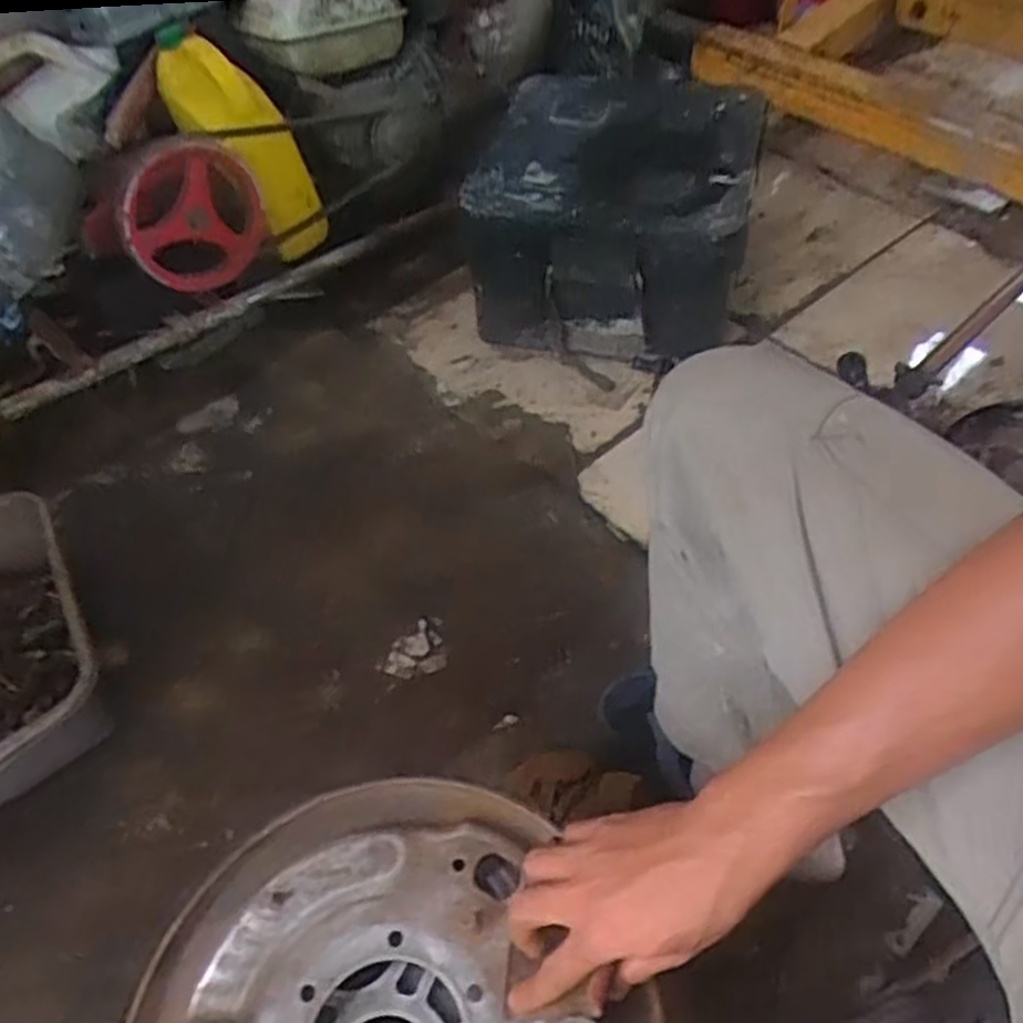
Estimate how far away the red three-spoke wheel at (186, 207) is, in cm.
105.9
